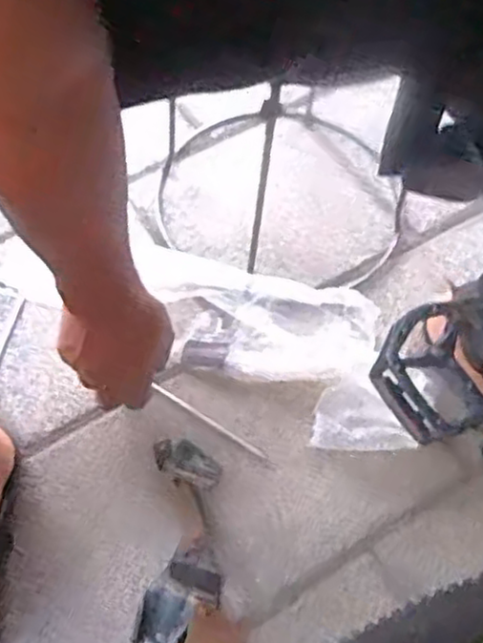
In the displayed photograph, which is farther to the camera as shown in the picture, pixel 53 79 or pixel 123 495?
pixel 123 495

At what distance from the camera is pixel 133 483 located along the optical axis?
63.7 cm

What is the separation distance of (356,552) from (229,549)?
4.60 inches

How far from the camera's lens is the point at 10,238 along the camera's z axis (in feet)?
2.57

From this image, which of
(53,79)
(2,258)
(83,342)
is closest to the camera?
(53,79)

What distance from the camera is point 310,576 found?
2.022ft

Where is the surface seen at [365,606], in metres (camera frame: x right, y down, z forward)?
(0.109, 0.251, 0.603)

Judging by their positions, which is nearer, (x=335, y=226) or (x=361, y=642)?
(x=361, y=642)

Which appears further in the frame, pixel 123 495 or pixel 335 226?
pixel 335 226

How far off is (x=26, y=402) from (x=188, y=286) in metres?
0.20

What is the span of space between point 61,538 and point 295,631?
22.4cm

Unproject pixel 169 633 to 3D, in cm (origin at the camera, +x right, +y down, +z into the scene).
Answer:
(-6.1, 26.4, 56.8)

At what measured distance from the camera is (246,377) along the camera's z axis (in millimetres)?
693

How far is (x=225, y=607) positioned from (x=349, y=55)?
0.44 metres

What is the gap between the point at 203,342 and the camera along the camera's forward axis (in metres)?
0.73

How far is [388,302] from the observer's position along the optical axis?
2.478 ft

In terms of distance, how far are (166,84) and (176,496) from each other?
0.35 metres

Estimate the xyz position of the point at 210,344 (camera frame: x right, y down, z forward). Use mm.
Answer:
(-32, 24, 707)

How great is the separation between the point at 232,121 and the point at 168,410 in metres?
0.38

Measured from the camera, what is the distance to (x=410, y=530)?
2.095ft

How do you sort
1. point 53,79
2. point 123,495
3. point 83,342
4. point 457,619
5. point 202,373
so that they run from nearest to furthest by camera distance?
point 53,79
point 457,619
point 83,342
point 123,495
point 202,373

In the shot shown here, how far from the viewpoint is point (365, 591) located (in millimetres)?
611

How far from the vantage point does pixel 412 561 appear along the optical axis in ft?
2.05
